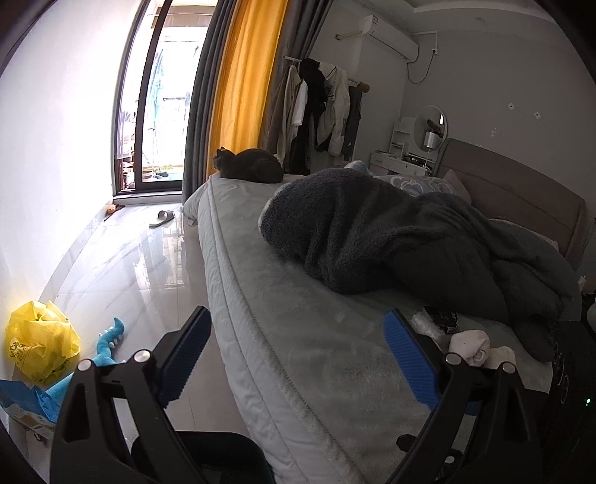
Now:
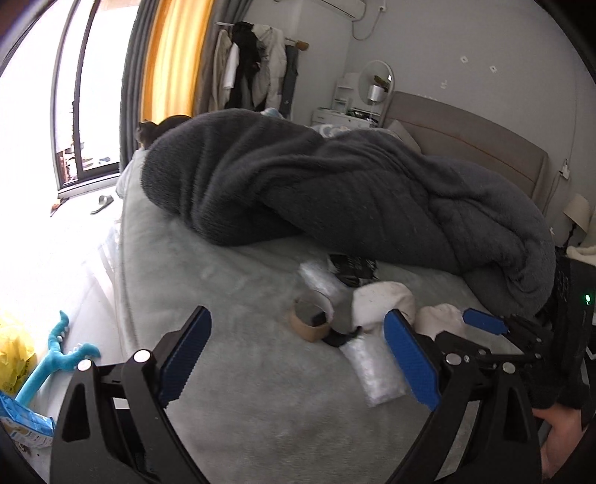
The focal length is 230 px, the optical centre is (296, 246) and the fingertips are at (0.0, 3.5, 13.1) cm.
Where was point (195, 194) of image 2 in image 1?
[328, 248]
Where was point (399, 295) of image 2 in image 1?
[482, 339]
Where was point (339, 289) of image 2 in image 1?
[440, 334]
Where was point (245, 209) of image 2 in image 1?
[368, 265]
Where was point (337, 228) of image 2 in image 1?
[434, 286]
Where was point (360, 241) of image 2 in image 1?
[447, 296]
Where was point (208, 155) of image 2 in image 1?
[340, 214]
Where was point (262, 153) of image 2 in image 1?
[387, 220]
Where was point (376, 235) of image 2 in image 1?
[458, 291]
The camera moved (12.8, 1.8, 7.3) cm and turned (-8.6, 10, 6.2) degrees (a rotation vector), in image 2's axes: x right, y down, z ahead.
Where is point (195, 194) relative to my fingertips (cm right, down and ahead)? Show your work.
Match in image 1: (328, 248)
Lens distortion: too large to triangulate
Depth ~ 29.4 cm
Right of the camera ~ -14.1 cm
Down from the camera ~ -7.3 cm
From the fingertips = (right, down, depth) - fingertips = (-14.1, -7.3, 29.4) - (0.0, 3.5, 13.1) = (-14.1, -10.8, 16.3) cm
Between the fingers? no
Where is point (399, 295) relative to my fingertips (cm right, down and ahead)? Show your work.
Match in image 1: (482, 339)
Lens distortion: too large to triangulate
Depth ~ 20.6 cm
Right of the camera ~ 10.2 cm
Down from the camera ~ 4.8 cm
From the fingertips = (right, down, depth) - fingertips = (10.2, 4.8, 20.6) - (0.0, 3.5, 13.1) = (10.2, 1.3, 7.5) cm
Between the fingers? no
